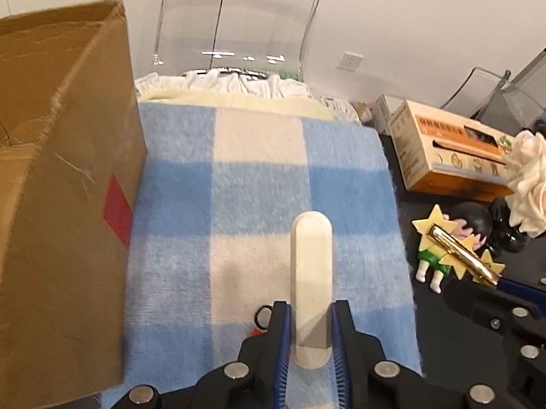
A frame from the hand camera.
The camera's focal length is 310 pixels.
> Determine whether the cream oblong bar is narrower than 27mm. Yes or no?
Yes
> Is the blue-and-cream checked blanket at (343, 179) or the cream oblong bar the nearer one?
cream oblong bar
